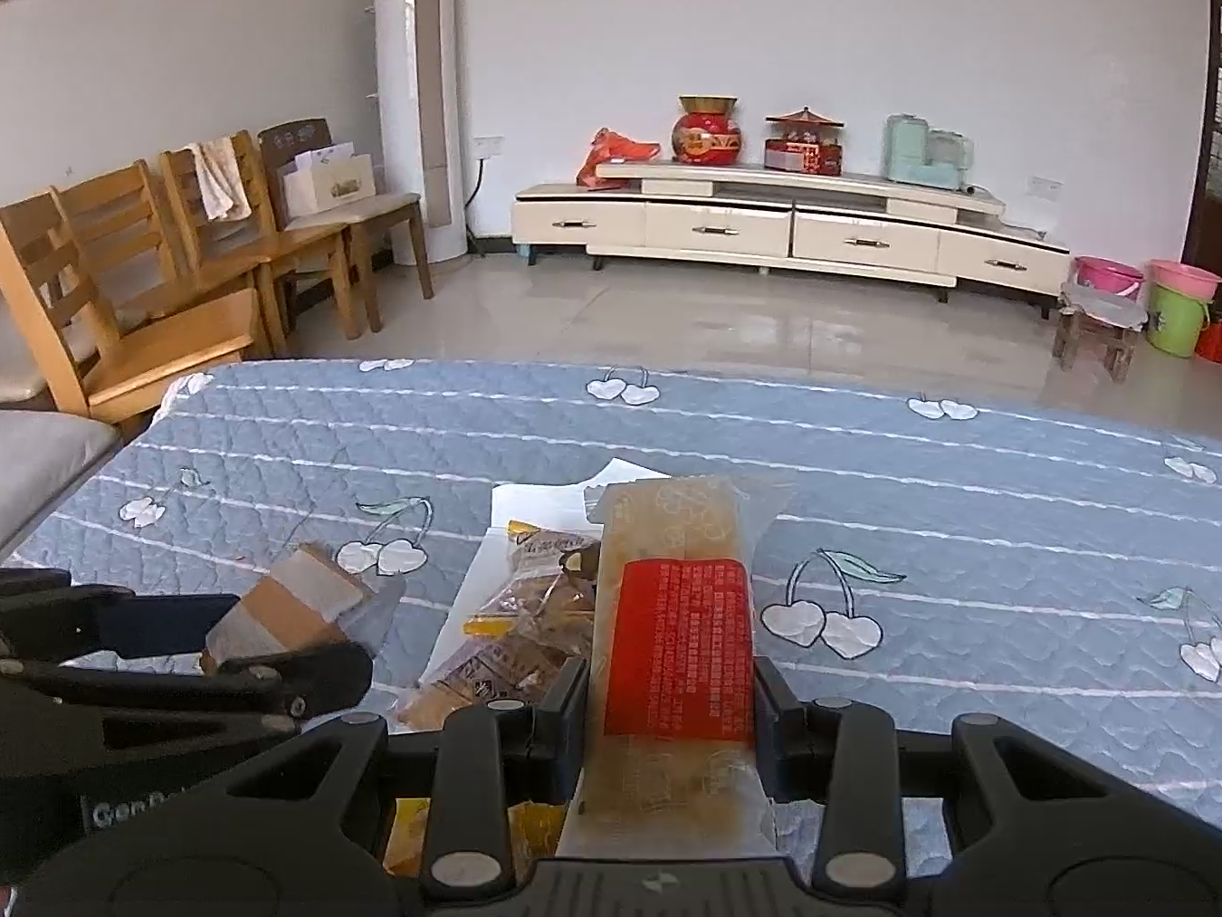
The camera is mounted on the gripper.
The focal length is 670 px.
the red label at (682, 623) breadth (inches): 1
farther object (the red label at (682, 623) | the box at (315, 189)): box
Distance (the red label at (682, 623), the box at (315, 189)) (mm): 2293
